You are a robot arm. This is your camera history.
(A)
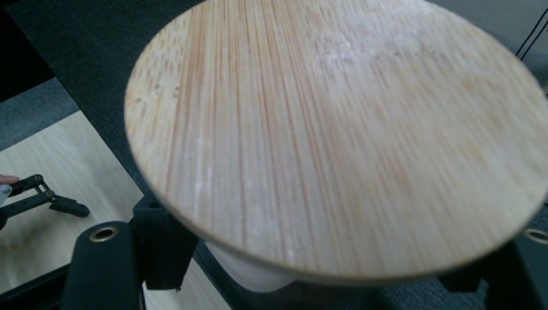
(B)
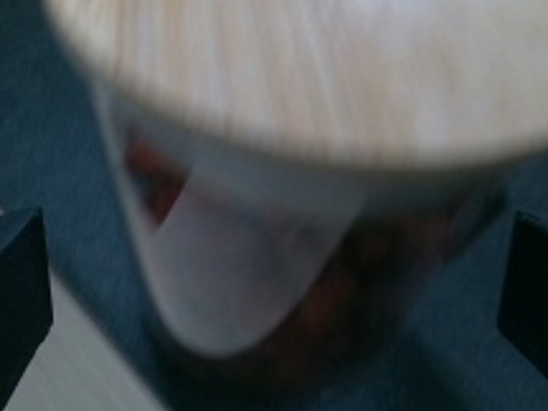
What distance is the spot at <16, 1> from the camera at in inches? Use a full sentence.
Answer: From the viewpoint of this photo, the spot at <16, 1> is 7.5 in away.
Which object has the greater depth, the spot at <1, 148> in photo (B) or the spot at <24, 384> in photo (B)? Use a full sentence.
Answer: Between the spot at <1, 148> in photo (B) and the spot at <24, 384> in photo (B), the greater distance from the camera belongs to the spot at <24, 384> in photo (B).
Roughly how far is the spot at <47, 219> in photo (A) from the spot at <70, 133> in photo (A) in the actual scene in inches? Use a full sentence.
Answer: The direct distance between the spot at <47, 219> in photo (A) and the spot at <70, 133> in photo (A) works out to 5.6 in.
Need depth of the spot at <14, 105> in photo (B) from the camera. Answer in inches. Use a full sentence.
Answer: The spot at <14, 105> in photo (B) is at a depth of 6.4 in.
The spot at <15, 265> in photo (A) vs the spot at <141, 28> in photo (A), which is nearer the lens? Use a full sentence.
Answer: Measured from the camera, the closer of the spot at <15, 265> in photo (A) and the spot at <141, 28> in photo (A) is the spot at <141, 28> in photo (A).
